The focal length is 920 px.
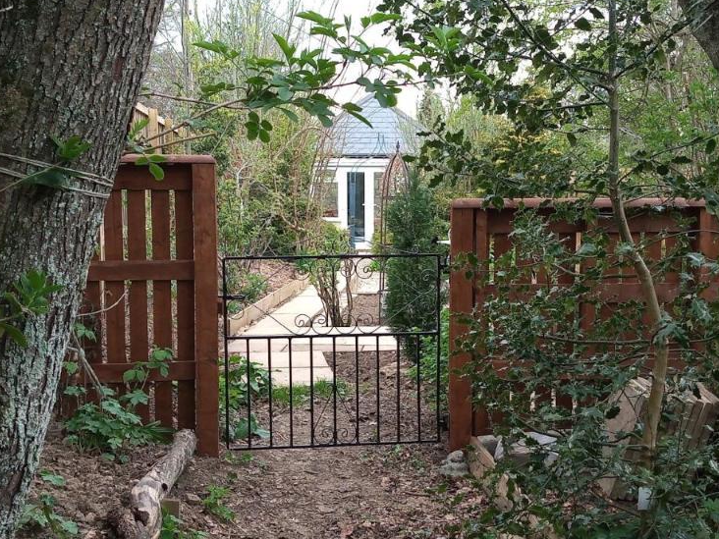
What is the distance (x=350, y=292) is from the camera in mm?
9539

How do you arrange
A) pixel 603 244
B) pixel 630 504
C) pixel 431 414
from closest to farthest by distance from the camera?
pixel 603 244 < pixel 630 504 < pixel 431 414

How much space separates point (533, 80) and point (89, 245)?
2543mm

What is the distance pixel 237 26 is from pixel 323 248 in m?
3.22

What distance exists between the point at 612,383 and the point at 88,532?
222 centimetres

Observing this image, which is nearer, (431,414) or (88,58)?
(88,58)

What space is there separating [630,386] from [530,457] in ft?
4.53

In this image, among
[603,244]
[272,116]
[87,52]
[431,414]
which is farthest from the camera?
[272,116]

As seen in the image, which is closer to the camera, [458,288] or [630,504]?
[630,504]

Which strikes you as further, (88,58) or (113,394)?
(113,394)

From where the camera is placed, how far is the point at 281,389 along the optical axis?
7487 mm

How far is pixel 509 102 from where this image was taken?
378 centimetres

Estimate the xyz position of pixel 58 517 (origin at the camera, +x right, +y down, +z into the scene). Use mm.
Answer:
(-1233, 1021, 3805)

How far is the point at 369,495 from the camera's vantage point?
525cm

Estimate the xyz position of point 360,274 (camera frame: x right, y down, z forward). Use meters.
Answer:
(0.03, 0.08, 14.20)

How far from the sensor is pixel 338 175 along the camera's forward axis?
2224 cm

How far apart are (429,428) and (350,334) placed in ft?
3.78

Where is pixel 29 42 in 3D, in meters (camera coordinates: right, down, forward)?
(-0.57, -0.39, 1.65)

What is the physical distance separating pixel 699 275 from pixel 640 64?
1850 millimetres

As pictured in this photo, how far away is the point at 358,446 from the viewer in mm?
6084

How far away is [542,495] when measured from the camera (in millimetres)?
3468

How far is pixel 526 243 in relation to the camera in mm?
3637

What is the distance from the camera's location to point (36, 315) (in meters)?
1.63
